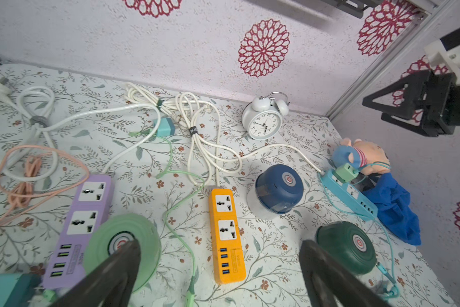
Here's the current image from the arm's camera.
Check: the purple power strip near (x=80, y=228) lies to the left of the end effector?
yes

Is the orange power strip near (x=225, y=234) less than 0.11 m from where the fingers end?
no

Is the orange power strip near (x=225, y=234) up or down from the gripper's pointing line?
down

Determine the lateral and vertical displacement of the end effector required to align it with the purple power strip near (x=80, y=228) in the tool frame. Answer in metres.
left: 0.217 m / down: 0.128 m

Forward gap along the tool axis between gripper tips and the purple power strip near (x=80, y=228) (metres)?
0.122 m

